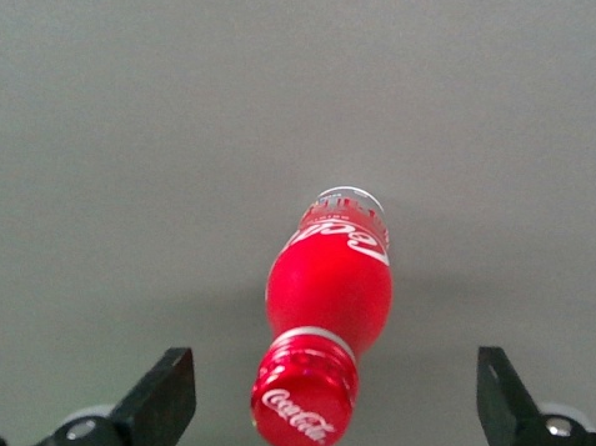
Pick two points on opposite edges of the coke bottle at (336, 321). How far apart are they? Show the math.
Real size ≈ 4.0 cm
Edge pixels: (266, 312), (381, 328)
Apparent size = √((381 - 266)² + (328 - 312)²) = 116 px
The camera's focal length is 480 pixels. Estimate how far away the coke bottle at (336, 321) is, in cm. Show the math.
Depth = focal length × real size / apparent size = 480 × 4.0 / 116 = 16.6 cm
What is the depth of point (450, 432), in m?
0.332
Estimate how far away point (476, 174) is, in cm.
30.1
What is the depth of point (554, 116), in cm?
29.5
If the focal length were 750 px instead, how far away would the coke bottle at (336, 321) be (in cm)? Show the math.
Depth = focal length × real size / apparent size = 750 × 4.0 / 116 = 25.9 cm
